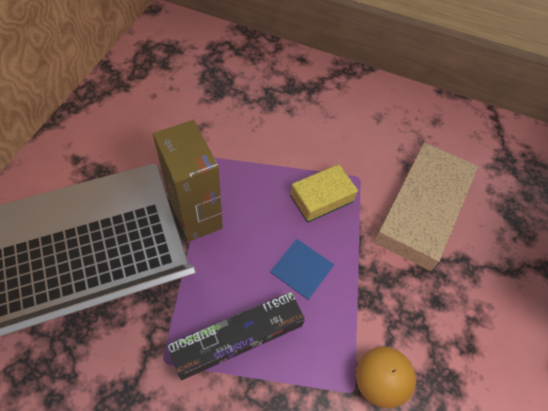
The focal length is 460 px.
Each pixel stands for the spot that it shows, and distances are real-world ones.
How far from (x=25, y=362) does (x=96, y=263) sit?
0.166 m

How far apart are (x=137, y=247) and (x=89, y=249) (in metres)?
0.075

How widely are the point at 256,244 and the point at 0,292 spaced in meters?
0.395

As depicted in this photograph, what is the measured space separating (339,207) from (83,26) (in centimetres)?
58.6

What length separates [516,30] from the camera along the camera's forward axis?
6.977ft

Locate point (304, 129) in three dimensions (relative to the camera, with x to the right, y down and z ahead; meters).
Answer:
(0.058, -0.146, 0.881)

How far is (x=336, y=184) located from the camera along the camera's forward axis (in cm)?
77.3

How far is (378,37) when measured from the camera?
35.95 inches

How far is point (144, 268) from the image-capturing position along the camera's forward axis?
703 millimetres

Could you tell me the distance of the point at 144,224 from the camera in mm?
741

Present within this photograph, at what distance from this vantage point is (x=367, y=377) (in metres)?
0.602

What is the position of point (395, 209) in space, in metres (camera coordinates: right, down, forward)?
(0.196, 0.007, 0.756)

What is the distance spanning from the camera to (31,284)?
0.678 meters

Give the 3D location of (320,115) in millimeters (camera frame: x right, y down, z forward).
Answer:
(90, -174, 900)

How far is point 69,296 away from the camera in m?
0.673

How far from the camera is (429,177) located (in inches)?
31.21

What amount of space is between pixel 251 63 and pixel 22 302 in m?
0.623
